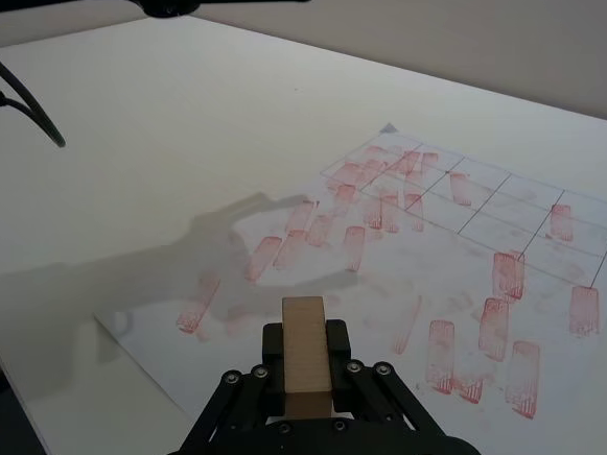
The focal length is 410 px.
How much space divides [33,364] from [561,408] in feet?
0.807

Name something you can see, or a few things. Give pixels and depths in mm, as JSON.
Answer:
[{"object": "stamp", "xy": [305, 358], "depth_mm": 154}]

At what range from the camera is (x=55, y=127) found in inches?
15.17

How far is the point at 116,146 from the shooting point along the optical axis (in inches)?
14.54

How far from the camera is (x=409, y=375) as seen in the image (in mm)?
193

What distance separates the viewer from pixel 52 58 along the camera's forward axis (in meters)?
0.571

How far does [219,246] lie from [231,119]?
19.1cm

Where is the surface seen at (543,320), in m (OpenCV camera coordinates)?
(0.127, 0.050, 0.220)

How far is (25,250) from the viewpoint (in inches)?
10.22

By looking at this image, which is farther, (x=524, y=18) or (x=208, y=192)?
(x=524, y=18)

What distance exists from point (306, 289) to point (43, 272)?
0.526 ft

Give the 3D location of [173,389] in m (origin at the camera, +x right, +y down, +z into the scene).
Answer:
(-0.059, 0.075, 0.186)

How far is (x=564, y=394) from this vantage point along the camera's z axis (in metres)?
0.188

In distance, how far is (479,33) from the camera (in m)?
0.441

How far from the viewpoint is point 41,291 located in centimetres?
23.2

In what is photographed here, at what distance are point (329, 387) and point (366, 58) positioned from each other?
492mm

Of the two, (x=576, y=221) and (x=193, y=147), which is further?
(x=193, y=147)

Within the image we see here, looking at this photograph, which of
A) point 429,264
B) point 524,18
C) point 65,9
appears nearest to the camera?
point 429,264
